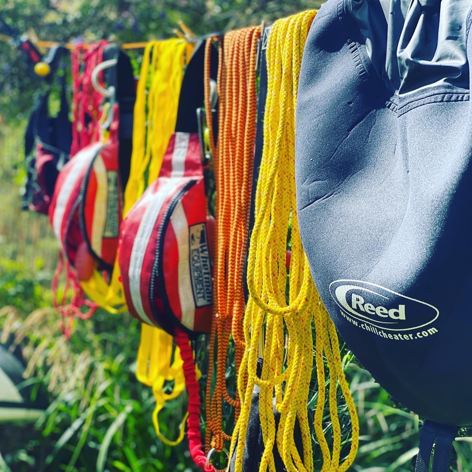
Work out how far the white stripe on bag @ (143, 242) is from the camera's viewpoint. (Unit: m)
The depth is 1.37 m.
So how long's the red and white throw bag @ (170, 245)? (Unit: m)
Around 0.31 m long.
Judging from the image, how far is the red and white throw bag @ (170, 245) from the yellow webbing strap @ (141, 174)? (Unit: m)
Approximately 0.28 m.
